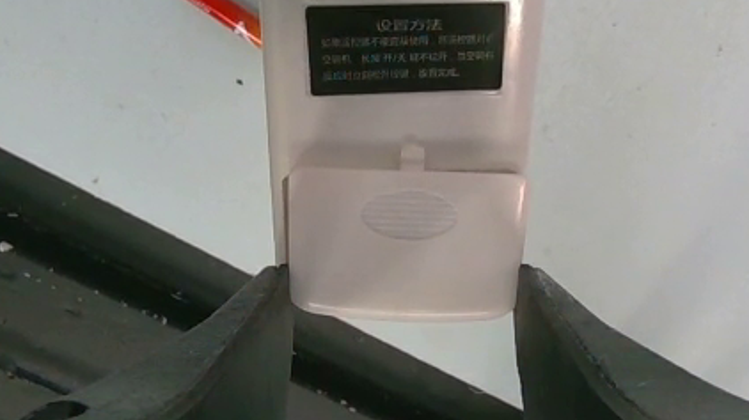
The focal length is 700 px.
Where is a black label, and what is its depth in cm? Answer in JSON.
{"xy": [405, 48], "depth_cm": 13.2}
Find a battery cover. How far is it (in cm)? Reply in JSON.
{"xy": [403, 236], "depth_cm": 14.6}
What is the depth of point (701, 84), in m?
0.328
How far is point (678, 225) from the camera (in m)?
0.356
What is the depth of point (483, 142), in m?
0.140
